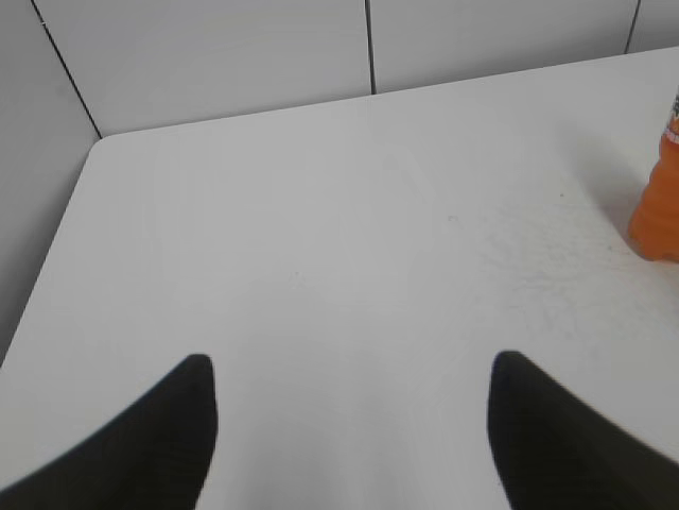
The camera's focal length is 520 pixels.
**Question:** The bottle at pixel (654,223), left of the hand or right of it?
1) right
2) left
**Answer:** 1) right

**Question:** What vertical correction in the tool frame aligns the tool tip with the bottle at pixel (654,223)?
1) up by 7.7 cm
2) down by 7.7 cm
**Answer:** 2) down by 7.7 cm

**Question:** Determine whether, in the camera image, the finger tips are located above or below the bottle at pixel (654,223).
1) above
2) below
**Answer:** 2) below

